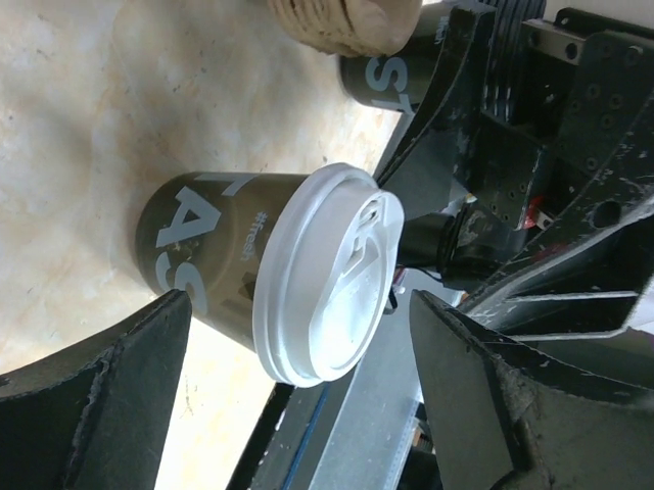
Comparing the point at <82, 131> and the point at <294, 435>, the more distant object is the point at <294, 435>.
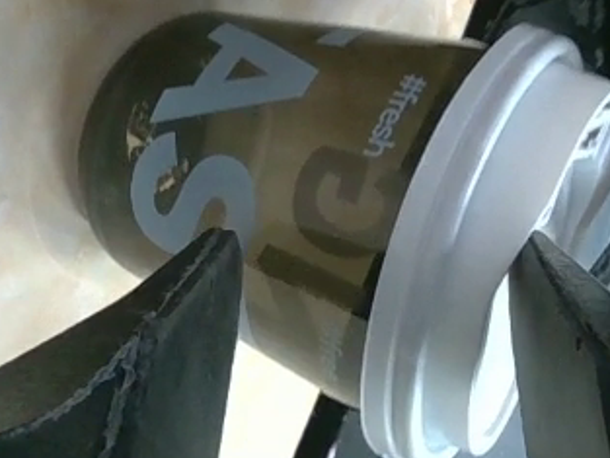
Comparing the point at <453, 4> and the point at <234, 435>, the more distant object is the point at <453, 4>.
